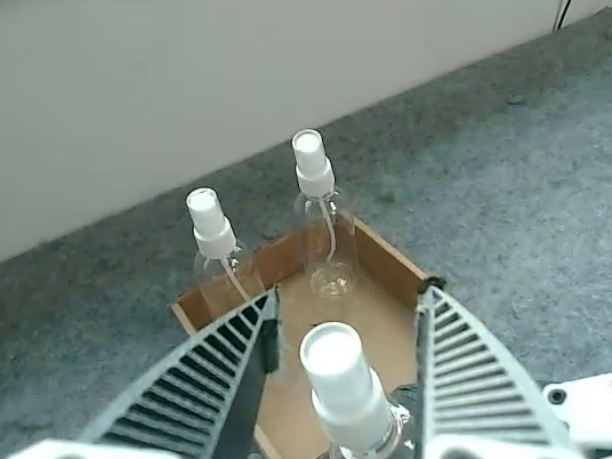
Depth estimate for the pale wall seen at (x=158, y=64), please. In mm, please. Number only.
447
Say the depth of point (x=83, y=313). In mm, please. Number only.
424
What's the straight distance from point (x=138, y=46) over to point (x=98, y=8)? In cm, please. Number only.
4.2
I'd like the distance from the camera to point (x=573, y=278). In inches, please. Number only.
15.4
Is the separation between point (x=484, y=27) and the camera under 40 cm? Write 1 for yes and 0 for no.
0
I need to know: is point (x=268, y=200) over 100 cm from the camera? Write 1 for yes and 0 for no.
0
